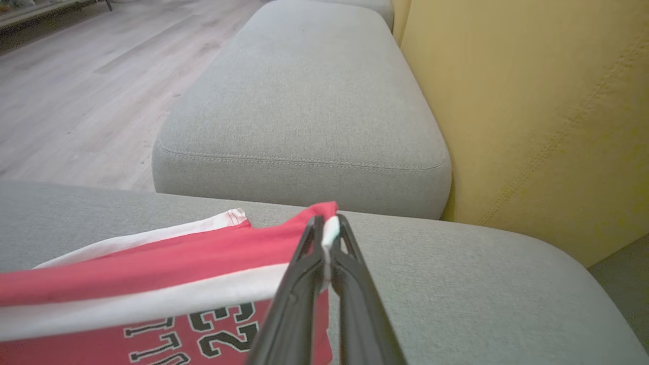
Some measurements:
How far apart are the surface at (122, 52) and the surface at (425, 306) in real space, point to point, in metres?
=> 2.069 m
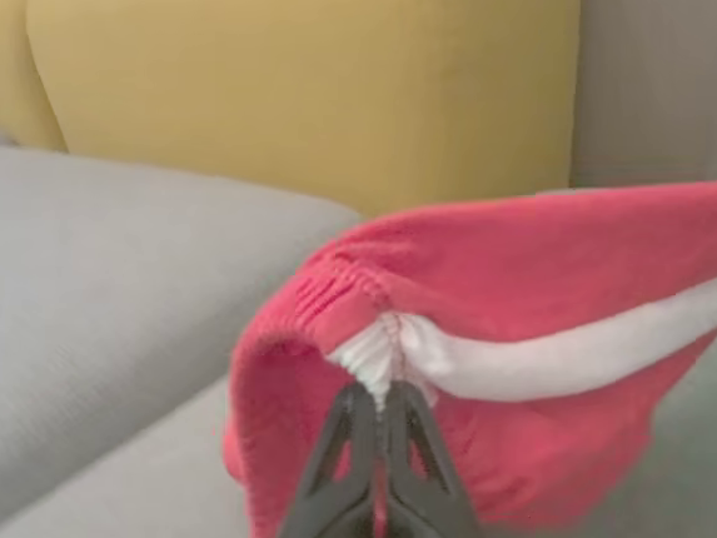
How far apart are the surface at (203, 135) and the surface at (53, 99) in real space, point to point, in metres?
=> 0.594 m
